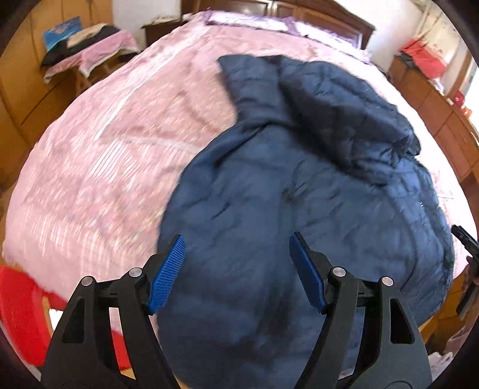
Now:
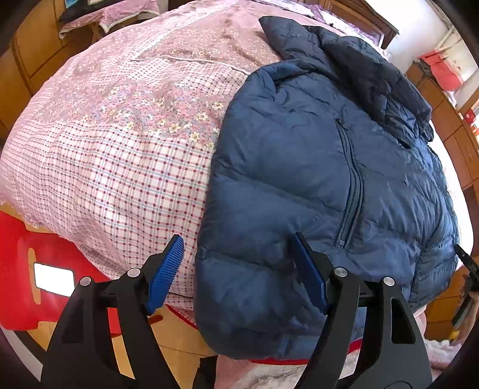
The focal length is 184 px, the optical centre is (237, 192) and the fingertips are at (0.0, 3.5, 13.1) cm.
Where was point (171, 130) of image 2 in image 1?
[126, 240]
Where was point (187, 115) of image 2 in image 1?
[134, 226]
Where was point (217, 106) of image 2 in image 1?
[158, 211]
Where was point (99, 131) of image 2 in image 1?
[78, 236]
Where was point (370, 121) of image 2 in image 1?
[331, 175]
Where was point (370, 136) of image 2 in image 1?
[324, 204]
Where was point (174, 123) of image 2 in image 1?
[126, 234]
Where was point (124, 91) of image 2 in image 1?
[88, 194]
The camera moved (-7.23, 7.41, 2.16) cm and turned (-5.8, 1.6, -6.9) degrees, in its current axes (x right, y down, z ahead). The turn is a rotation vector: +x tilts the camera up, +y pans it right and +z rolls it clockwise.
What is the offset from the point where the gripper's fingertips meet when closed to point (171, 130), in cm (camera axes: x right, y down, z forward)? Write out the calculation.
Match in image 1: (126, 240)
Lens distortion: too large to triangulate
Depth by eye ≈ 14.8 cm
Right of the camera ≈ -5.7 cm
Down from the camera ≈ -5.4 cm
Offset = (right, down, depth) - fingertips = (-5.7, -5.4, 14.8) - (0.0, 3.5, 13.1) = (-5.7, -8.9, 1.7) cm
Would the fingertips close on that exact spot? no
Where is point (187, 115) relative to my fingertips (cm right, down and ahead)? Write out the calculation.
Match in image 1: (134, 226)
Lens distortion: too large to triangulate
Depth by eye ≈ 15.2 cm
Right of the camera ≈ -4.5 cm
Down from the camera ≈ -6.9 cm
Offset = (right, down, depth) - fingertips = (-4.5, -6.9, 15.2) - (0.0, 3.5, 13.1) = (-4.5, -10.4, 2.1) cm
Would the fingertips close on that exact spot? no
